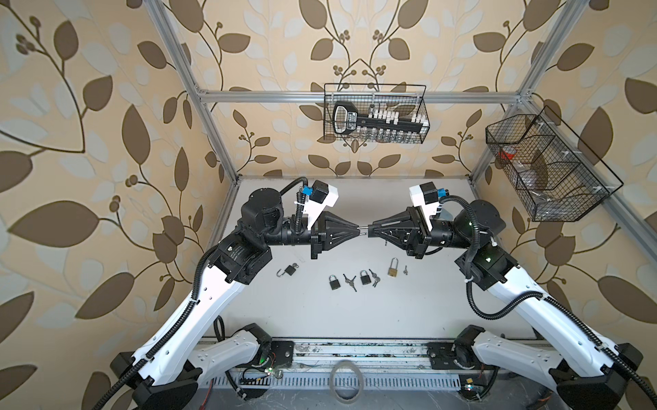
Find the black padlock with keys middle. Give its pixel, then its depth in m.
(364, 279), 0.907 m
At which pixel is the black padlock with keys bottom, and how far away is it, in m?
(335, 284), 0.893 m
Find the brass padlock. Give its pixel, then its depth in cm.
(391, 272), 91.9 cm
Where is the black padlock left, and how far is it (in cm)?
(290, 270), 93.4 cm
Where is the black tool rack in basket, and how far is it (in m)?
(347, 118), 0.861 m
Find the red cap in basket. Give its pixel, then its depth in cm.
(507, 152), 89.2 cm
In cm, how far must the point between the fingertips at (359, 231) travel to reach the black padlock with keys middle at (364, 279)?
44.0
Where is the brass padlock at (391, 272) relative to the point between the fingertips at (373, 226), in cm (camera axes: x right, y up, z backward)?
12.3, -20.3, -39.6
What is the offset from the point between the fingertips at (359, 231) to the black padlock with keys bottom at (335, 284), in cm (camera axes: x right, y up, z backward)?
-5.6, -22.9, -36.7
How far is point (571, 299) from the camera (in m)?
0.75
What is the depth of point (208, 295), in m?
0.41
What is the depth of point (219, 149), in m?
1.13
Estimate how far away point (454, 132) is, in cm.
106.9
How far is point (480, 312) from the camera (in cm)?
47.0
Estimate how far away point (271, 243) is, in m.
0.49
